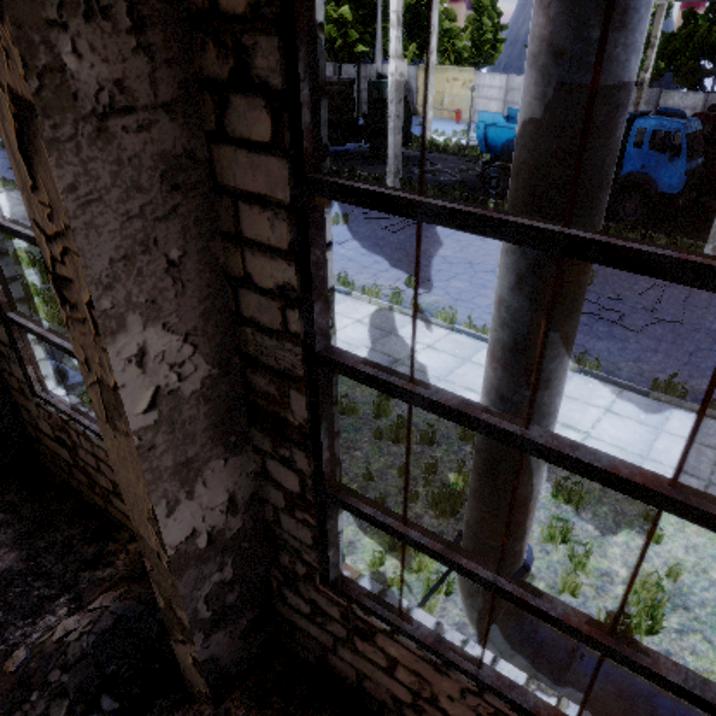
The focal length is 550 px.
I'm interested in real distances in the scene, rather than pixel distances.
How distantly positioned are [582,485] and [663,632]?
83.7 inches

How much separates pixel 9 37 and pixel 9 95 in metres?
0.26

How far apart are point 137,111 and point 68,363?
31.7 ft

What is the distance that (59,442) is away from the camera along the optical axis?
7013 millimetres

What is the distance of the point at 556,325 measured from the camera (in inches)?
133

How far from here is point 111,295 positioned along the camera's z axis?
305 cm

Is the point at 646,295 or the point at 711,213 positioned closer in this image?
the point at 646,295

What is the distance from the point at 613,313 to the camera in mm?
13568

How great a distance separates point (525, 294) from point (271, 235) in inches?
59.5

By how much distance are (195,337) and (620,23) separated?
278 centimetres

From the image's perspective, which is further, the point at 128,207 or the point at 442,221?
the point at 128,207

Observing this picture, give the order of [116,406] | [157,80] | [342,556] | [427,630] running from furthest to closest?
[342,556] → [427,630] → [116,406] → [157,80]

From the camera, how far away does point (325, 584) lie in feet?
14.2

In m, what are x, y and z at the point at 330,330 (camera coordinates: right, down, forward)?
(-0.15, -0.15, 3.51)

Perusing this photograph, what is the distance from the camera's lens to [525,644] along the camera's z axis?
466cm

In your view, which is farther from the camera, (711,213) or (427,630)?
(711,213)

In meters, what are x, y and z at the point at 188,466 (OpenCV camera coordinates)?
(-1.09, 0.74, 3.76)

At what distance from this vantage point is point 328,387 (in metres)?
3.51

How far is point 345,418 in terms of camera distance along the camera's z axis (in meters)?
9.60

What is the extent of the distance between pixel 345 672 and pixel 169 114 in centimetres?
437

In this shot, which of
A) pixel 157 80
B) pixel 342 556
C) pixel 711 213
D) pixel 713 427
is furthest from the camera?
pixel 711 213

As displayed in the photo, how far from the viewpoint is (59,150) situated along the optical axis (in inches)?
106

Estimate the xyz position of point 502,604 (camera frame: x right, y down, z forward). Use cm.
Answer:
(132, 224, 466)
